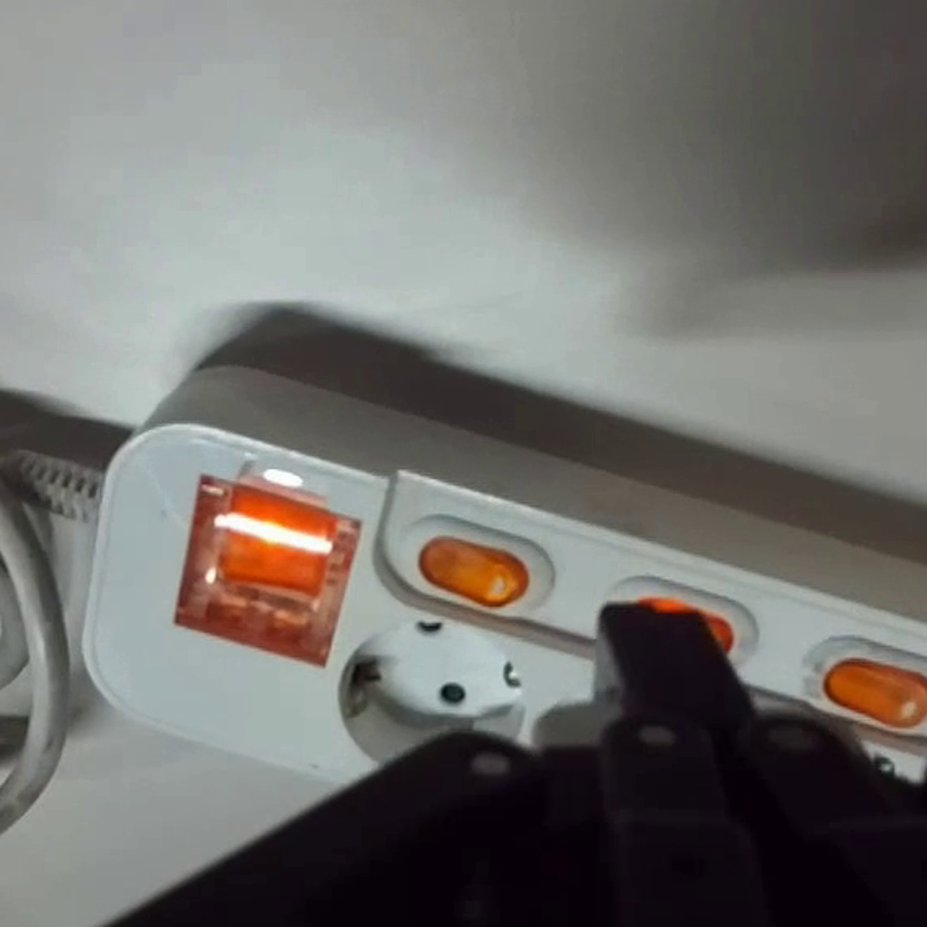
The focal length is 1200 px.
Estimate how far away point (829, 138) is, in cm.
22.8
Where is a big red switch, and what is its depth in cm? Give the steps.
Position in the image: (273, 551)
Edges: (189, 546), (345, 586)
Apparent span = √((345 − 189)² + (586 − 546)²) = 161 px
True span ≈ 3.2 cm
Depth = focal length × true span ÷ apparent span = 1200 × 3.2 ÷ 161 = 23.9 cm
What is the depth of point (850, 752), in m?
0.13
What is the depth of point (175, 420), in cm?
23.1
